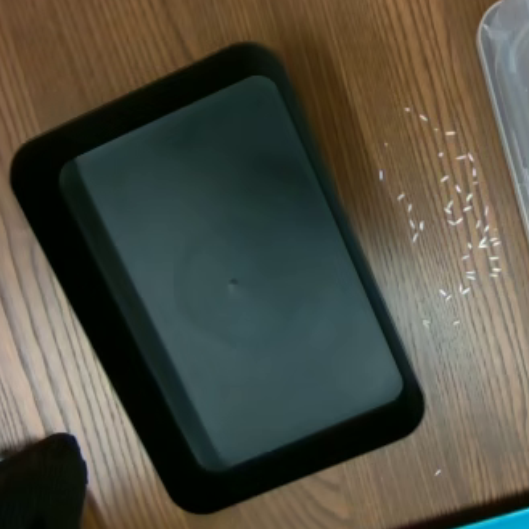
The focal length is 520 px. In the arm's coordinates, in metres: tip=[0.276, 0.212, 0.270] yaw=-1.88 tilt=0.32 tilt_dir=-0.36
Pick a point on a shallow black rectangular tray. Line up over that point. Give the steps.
Shallow black rectangular tray: at (214, 476)
Spot straight below the gripper: (328, 274)
Gap right in the picture ~ -0.084 m
Gap up in the picture ~ -0.155 m
Picture right, in the arm's axes = (cos(yaw), sin(yaw)) = (cos(-1.88), sin(-1.88)) = (-0.304, -0.953)
Picture up, in the arm's axes = (-sin(yaw), cos(yaw)) = (0.953, -0.304)
Move = gap right * picture right + gap up * picture up = -0.084 * (-0.304, -0.953) + (-0.155) * (0.953, -0.304) = (-0.122, 0.127) m
Goal = tip + move = (0.276, 0.212) + (-0.122, 0.127) = (0.154, 0.339) m
Distance to move = sqrt((-0.122)**2 + 0.127**2) = 0.176 m
Lined up before the move (within 0.02 m)? 0.176 >= 0.02, so no
